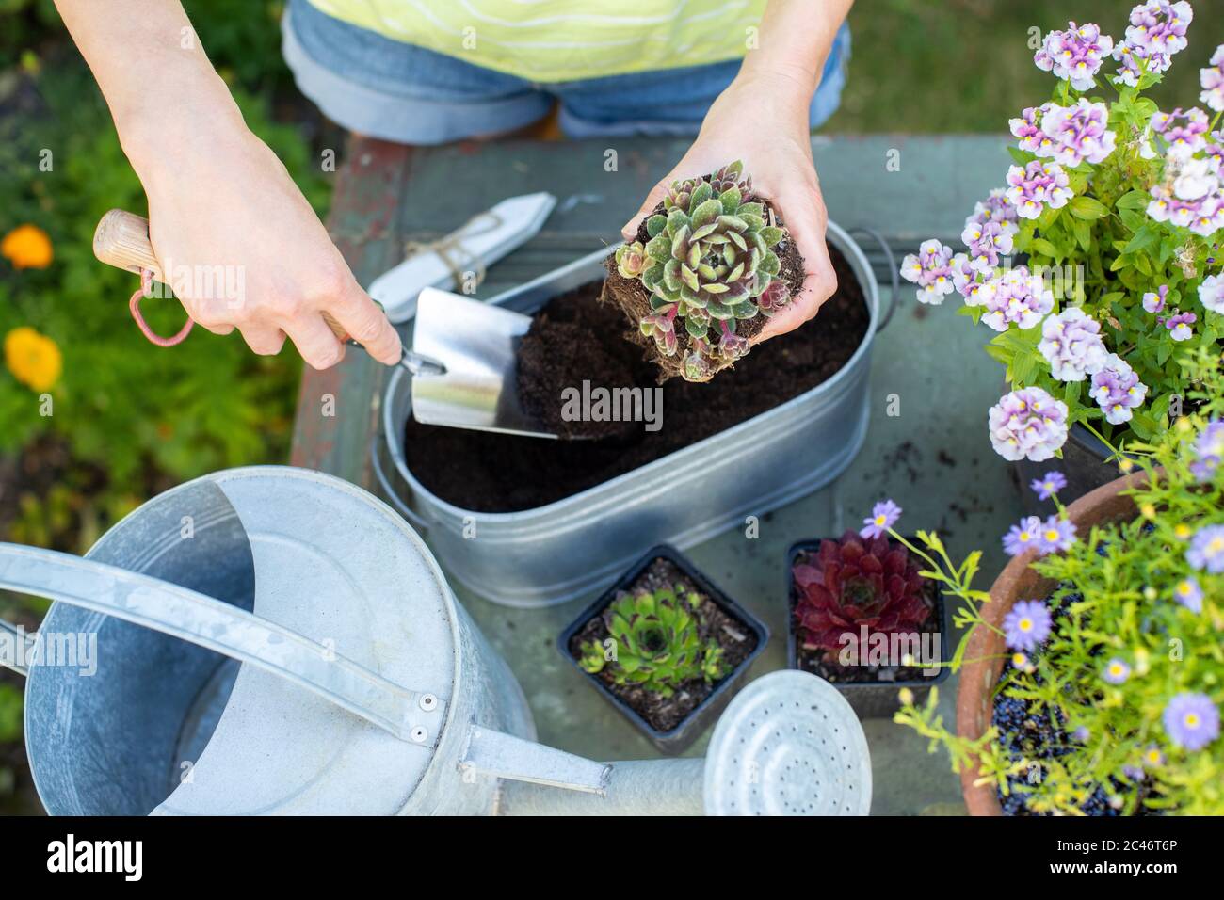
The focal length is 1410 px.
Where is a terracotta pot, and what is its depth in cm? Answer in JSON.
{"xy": [992, 640], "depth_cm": 69.5}
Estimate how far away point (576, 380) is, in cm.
85.7
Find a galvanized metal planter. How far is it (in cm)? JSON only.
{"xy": [645, 491], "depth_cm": 81.2}
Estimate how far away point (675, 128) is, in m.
1.017
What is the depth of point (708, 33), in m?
0.909
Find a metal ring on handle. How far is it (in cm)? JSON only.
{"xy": [892, 272], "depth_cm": 90.3}
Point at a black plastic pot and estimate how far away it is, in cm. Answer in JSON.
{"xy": [723, 686], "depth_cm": 80.7}
